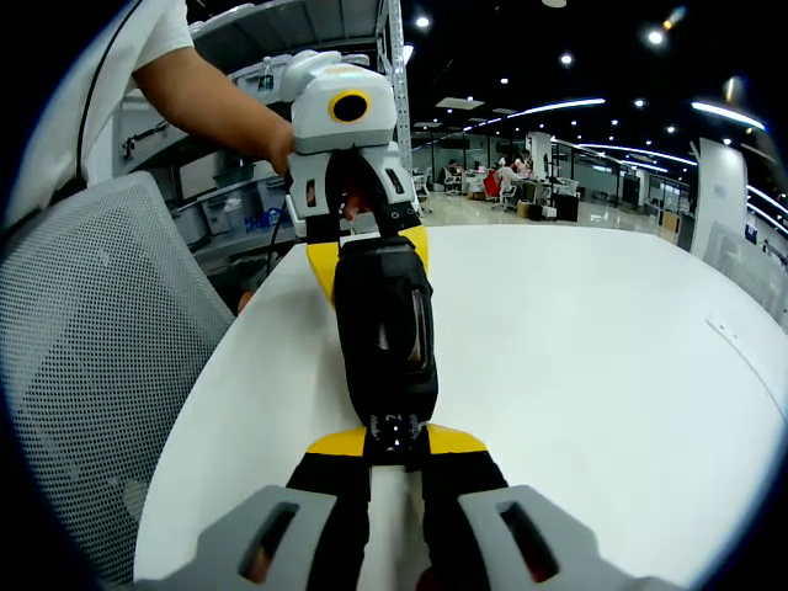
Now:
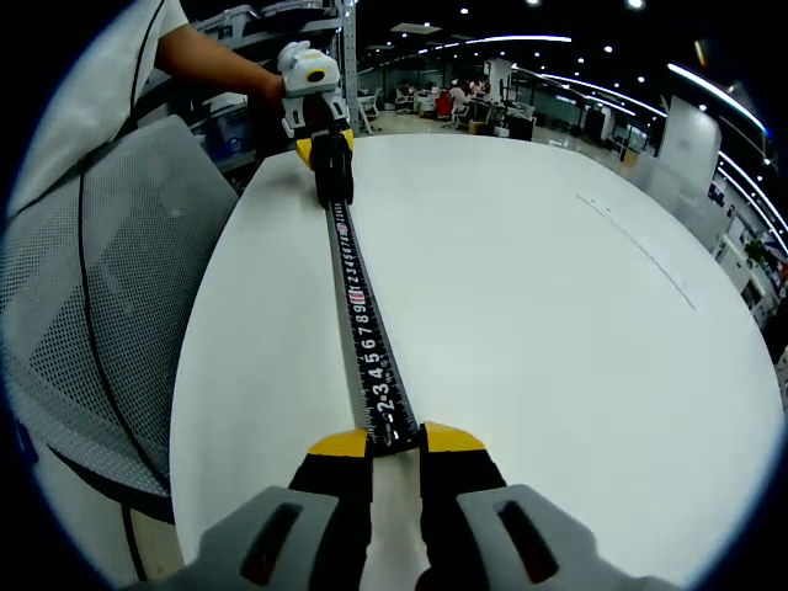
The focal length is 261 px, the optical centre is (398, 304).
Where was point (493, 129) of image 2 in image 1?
[541, 210]
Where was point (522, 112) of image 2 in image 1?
[567, 188]
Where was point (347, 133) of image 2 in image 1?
[416, 236]
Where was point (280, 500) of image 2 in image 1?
on the gripper
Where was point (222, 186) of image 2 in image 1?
[201, 301]
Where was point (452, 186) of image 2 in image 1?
[595, 349]
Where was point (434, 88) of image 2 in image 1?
[480, 167]
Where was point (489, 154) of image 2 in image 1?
[595, 259]
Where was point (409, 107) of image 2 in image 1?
[457, 188]
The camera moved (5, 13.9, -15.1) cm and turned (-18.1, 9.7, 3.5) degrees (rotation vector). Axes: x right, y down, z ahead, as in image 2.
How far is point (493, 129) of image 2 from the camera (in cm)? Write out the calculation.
Same point in image 1: (541, 210)
Lens distortion: too large to triangulate
Depth by eye ~ 340.5 cm
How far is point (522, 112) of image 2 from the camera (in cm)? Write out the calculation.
Same point in image 1: (567, 188)
Lens distortion: too large to triangulate
Depth by eye ~ 363.7 cm
